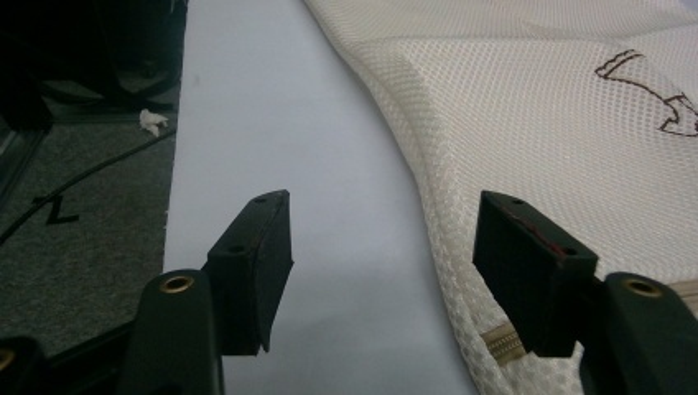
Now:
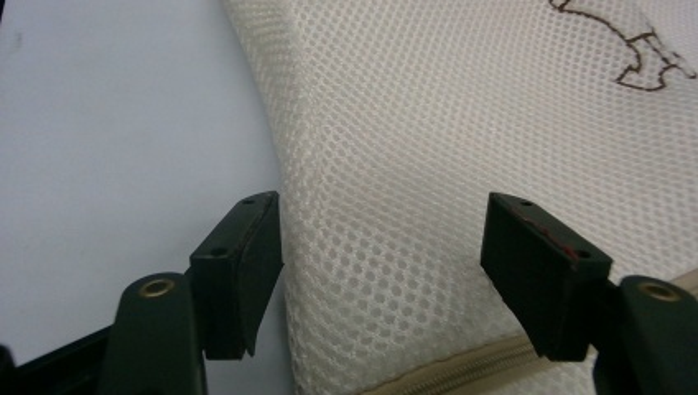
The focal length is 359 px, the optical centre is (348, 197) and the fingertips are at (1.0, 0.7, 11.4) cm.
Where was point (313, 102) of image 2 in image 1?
[437, 125]
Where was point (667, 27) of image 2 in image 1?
[694, 92]
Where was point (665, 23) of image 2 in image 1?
[693, 90]
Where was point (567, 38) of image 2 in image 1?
[613, 98]
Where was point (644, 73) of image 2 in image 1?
[682, 123]
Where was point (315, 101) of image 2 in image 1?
[438, 125]
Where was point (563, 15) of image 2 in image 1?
[608, 81]
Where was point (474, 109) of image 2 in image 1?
[550, 142]
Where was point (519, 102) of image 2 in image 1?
[583, 140]
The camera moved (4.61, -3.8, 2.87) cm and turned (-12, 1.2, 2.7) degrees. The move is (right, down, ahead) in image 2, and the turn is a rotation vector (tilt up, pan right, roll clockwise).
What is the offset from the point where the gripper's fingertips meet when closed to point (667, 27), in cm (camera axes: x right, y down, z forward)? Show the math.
Same point in image 1: (694, 92)
Lens distortion: small
Corrected for the turn = (694, 92) rotated by (12, -1.2, -2.7) degrees = (704, -11)
Shift in y = -11 − 27 = -38 px
Pixels from centre = -11 − 197 = -208 px
Depth = (focal length × move down − pixels from centre × move ahead) / shift = (359 × (-3.8) − (-208) × 2.87) / (-38) = (-1364.2 − (-596.96)) / (-38) = -767.24 / (-38) = 20.2 cm
Right of the camera ≈ 18.1 cm
Down from the camera ≈ -9.6 cm
Offset = (right, down, depth) − fingertips = (18.1, -9.6, 20.2) − (1.0, 0.7, 11.4) = (17.1, -10.3, 8.8) cm
If I closed now, would that point be between the fingertips? no
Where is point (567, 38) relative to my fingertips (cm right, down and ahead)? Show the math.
Same point in image 1: (613, 98)
Lens distortion: small
Corrected for the turn = (613, 98) rotated by (12, -1.2, -2.7) degrees = (617, -1)
Shift in x = 617 − 567 = 50 px
Pixels from centre = 617 − 348 = 269 px
Depth = (focal length × move right − pixels from centre × move ahead) / shift = (359 × 4.61 − 269 × 2.87) / 50 = (1654.99 − 772.03) / 50 = 882.96 / 50 = 17.7 cm
Right of the camera ≈ 11.0 cm
Down from the camera ≈ -7.9 cm
Offset = (right, down, depth) − fingertips = (11.0, -7.9, 17.7) − (1.0, 0.7, 11.4) = (10.0, -8.6, 6.3) cm
If I closed now, would that point be between the fingertips? no
